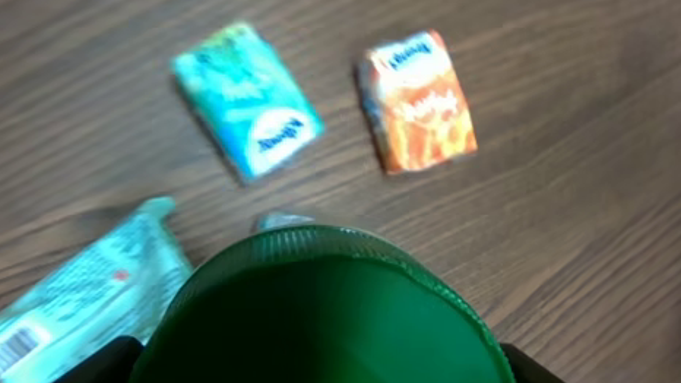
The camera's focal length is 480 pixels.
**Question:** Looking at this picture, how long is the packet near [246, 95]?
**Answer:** Approx. 7.4 cm

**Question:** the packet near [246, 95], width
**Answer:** Approx. 5.1 cm

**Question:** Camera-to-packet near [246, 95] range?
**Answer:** Approx. 24.9 cm

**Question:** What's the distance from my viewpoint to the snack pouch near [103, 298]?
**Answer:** Approx. 23.2 cm

